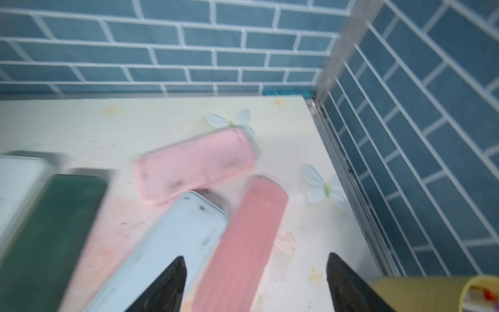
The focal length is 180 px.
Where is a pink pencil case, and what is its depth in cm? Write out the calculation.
Location: (189, 165)
Endpoints: (137, 185), (249, 143)
Size in the image = √((249 − 137)² + (185 − 143)²) = 120 px
True size ≈ 20.8 cm
Distance = focal length × true size / size in the image = 180 × 20.8 / 120 = 31.2 cm
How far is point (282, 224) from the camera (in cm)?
31.9
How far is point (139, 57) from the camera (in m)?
0.360
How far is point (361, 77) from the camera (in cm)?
38.6
